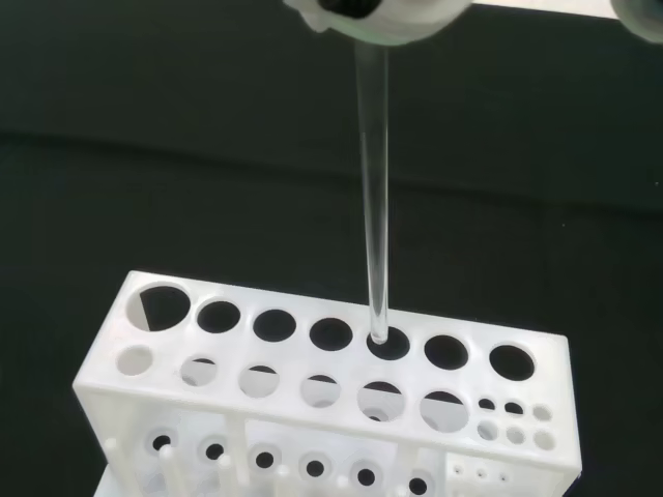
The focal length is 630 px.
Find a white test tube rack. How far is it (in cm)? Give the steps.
Location: (312, 413)
Edge pixels: (74, 384), (572, 384)
Size in the image = 572 - 74 = 498 px
Real size ≈ 22.9 cm
Depth = focal length · real size / size in the image = 630 · 22.9 / 498 = 29.0 cm
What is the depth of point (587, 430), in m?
0.38
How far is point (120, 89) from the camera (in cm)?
59.4
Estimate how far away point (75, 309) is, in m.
0.42
